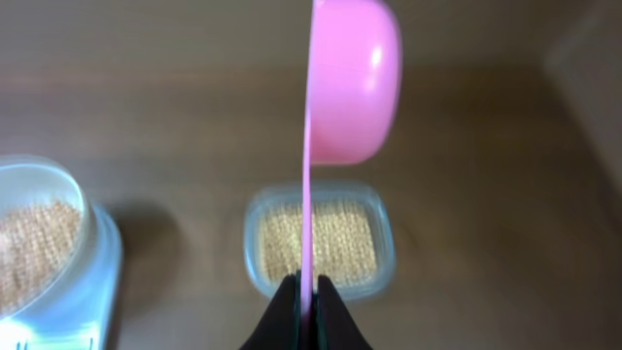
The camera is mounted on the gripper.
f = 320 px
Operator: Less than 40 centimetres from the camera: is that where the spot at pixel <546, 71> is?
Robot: No.
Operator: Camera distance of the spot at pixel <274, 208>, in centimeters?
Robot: 37.2
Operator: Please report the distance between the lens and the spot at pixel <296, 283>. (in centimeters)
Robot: 8.5
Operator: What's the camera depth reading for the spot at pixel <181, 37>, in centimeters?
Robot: 50.5
